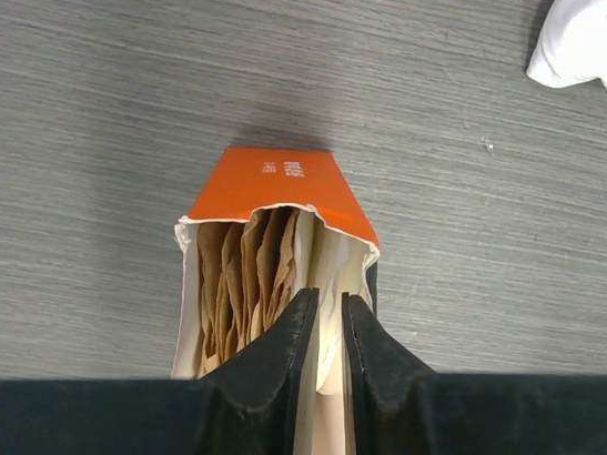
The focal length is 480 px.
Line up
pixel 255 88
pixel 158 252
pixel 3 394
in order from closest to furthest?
pixel 3 394 → pixel 255 88 → pixel 158 252

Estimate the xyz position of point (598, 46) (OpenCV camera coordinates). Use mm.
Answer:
(131, -81, 206)

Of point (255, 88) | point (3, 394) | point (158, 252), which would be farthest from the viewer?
point (158, 252)

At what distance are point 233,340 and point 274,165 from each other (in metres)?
0.07

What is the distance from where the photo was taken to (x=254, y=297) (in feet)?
0.51

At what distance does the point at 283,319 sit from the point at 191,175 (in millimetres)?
154

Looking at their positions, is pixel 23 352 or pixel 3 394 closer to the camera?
pixel 3 394

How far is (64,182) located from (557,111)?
256mm

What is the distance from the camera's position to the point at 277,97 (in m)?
0.24

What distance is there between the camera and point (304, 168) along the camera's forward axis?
197mm

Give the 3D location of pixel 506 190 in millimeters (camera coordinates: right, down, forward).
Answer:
(111, -20, 256)

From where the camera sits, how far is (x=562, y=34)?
0.21 m

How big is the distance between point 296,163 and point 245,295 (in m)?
0.07

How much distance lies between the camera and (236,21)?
22.8 cm

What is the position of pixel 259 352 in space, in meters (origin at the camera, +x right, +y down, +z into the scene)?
(-0.008, 0.024, 0.093)

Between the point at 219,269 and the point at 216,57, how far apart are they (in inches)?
4.90

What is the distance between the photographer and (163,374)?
29.1 cm

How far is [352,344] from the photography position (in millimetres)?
98

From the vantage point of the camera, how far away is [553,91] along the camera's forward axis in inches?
9.44

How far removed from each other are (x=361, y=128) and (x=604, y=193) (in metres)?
0.14

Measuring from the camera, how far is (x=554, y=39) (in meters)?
0.22

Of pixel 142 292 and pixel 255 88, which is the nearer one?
pixel 255 88

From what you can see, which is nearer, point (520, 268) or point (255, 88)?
point (255, 88)
